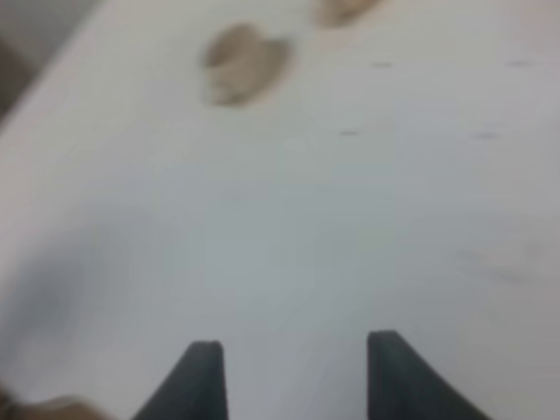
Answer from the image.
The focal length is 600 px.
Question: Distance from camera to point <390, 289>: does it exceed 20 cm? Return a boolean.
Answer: True

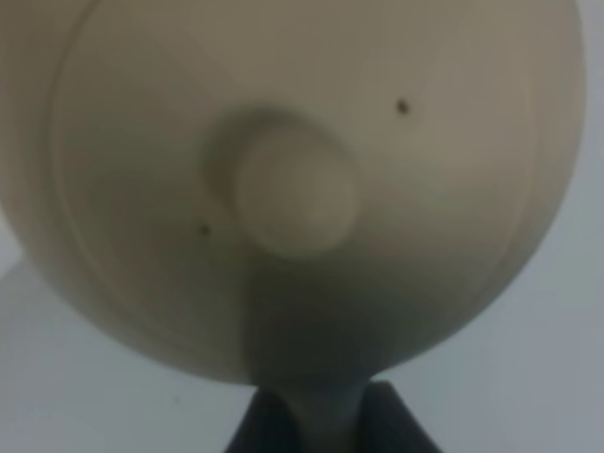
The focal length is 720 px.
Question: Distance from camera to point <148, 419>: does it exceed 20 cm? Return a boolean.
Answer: True

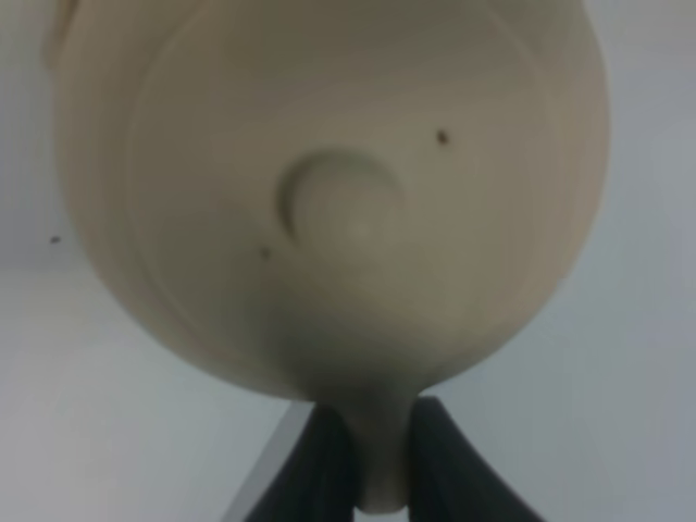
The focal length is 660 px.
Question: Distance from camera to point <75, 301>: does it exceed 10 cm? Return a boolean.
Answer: True

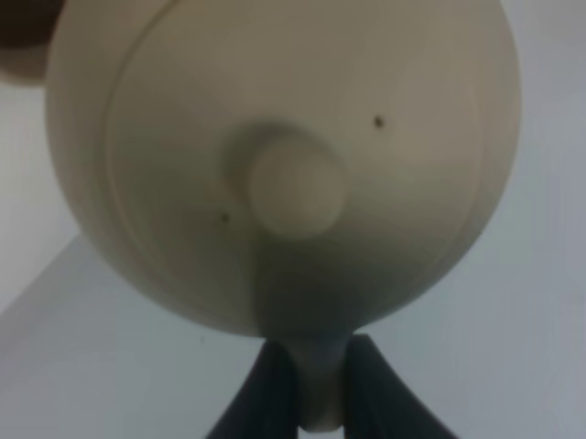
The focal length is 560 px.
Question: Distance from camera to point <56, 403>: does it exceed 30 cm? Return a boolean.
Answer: True

